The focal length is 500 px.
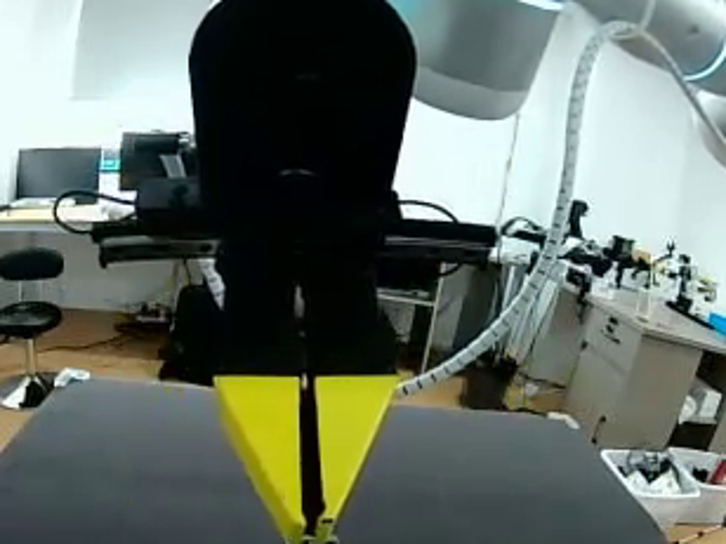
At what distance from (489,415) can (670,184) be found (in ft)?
10.393

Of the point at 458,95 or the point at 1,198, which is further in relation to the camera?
the point at 1,198

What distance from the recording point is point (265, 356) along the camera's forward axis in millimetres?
124

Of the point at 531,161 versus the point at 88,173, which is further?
the point at 531,161

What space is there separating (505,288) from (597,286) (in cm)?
73.5

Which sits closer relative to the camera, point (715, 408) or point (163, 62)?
point (715, 408)

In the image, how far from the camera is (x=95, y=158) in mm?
2675

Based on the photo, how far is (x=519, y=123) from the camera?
9.723 feet

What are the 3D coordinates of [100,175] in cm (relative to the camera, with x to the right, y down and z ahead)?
(-154.9, -66.9, 269.7)

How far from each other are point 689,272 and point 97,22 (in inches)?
150.24

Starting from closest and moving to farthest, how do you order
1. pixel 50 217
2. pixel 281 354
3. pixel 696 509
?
pixel 281 354
pixel 696 509
pixel 50 217

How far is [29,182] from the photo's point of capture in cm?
261.3

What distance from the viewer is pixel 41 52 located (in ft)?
8.147

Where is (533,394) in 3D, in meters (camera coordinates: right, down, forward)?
(0.957, 0.632, 2.576)

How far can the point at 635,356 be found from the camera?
5.481 ft

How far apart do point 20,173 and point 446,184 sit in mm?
2652

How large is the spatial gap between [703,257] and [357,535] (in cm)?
328.4

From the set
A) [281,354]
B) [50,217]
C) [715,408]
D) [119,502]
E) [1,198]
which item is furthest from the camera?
[1,198]

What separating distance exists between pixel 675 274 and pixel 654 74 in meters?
1.408

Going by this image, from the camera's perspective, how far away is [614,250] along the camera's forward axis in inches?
77.51

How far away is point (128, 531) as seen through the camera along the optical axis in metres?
0.310

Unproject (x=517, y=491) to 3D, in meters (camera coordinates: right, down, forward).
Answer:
(0.166, 0.217, 0.461)

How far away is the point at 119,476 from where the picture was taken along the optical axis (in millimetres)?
373
